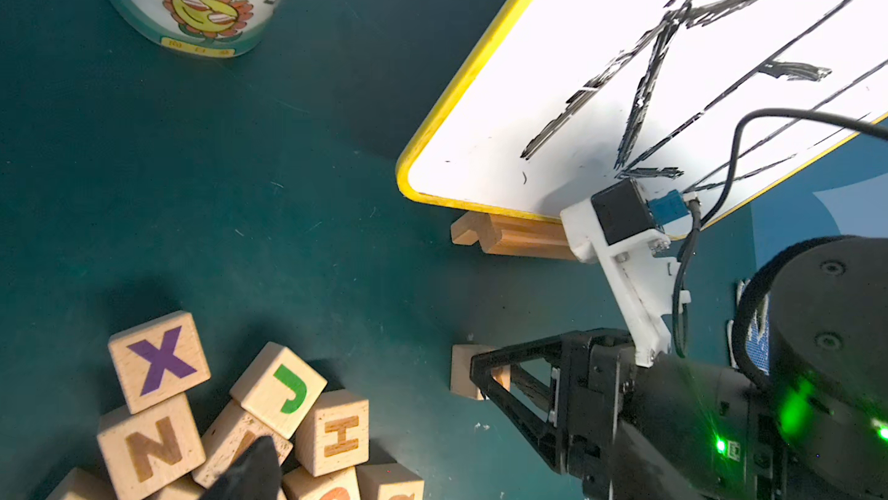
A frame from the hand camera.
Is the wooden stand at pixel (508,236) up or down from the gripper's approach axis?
Down

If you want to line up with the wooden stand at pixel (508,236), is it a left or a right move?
Right

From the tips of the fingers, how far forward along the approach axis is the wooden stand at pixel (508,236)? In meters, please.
0.156 meters

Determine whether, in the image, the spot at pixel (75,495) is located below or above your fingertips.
Below

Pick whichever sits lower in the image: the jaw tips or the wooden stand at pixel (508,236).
The jaw tips

